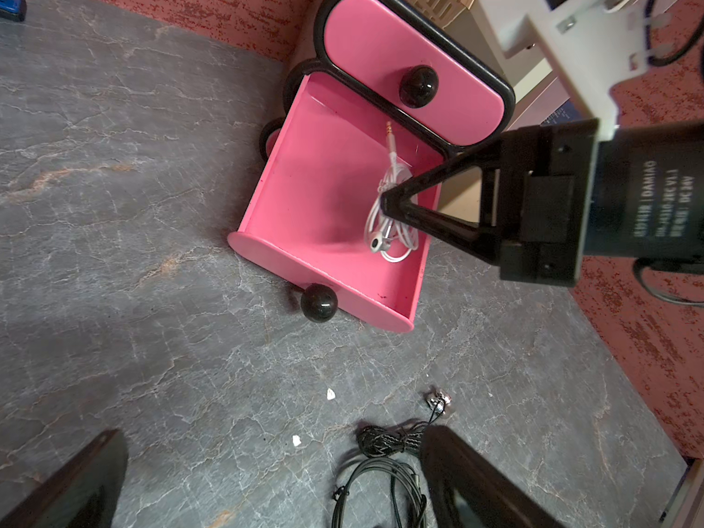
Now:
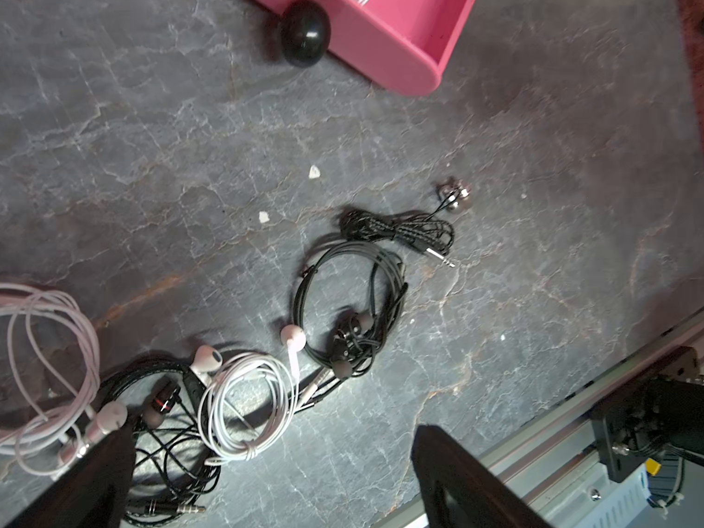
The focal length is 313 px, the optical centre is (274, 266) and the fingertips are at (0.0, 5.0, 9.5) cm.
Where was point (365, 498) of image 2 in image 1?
out of view
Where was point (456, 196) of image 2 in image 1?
[442, 405]
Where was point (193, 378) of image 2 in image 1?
out of view
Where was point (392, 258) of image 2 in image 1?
[405, 469]
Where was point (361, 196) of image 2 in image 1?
[369, 411]
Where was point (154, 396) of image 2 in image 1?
out of view
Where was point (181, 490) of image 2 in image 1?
out of view
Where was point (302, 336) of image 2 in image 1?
out of view
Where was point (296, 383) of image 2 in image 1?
out of view
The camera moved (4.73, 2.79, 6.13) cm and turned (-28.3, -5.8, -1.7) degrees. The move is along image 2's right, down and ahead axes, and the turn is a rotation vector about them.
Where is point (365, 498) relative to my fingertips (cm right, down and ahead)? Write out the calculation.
Same point in image 1: out of view, so can't triangulate
Depth ≈ 21.7 cm
Right of the camera ≈ 6.3 cm
Down from the camera ≈ 15.2 cm
From the fingertips = (right, down, depth) - fingertips = (6.3, 15.2, 21.7) - (0.0, 5.0, 9.5) = (6.3, 10.2, 12.2) cm
If I closed now, would that point be between the fingertips? no
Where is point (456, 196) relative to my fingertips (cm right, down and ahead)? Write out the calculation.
Same point in image 1: (442, 405)
Lens distortion: small, but non-square pixels can throw off triangulation
Depth ≈ 25.0 cm
Right of the camera ≈ 14.5 cm
Down from the camera ≈ -5.2 cm
From the fingertips = (right, down, depth) - fingertips = (14.5, -5.2, 25.0) - (0.0, 5.0, 9.5) = (14.5, -10.2, 15.5) cm
If I closed now, would that point be between the fingertips? no
